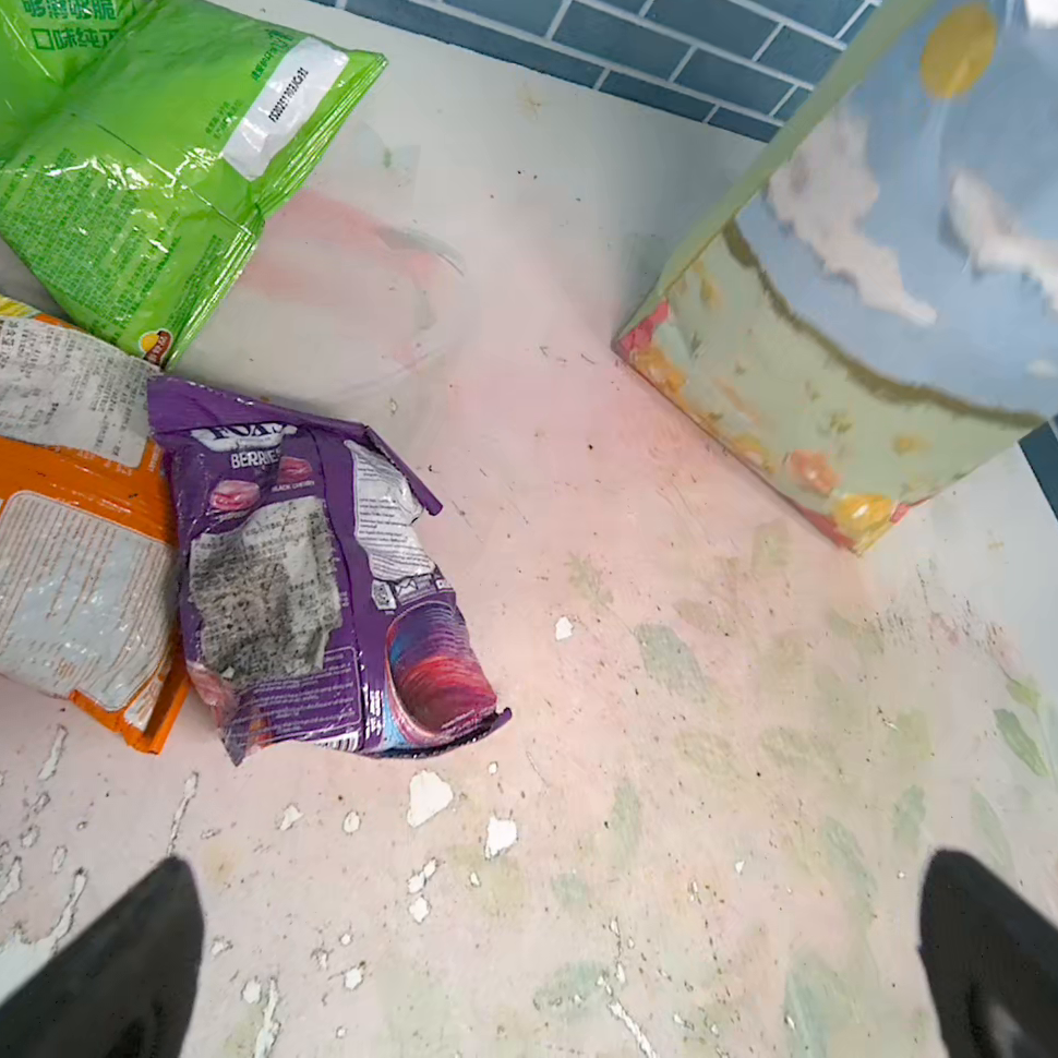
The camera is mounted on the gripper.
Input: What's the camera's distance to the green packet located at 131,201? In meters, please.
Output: 0.278 m.
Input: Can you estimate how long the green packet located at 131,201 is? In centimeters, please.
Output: 13.1 cm.
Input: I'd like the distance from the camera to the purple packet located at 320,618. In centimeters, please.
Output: 26.0 cm.
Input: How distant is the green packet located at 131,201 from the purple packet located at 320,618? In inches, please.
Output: 6.5 in.
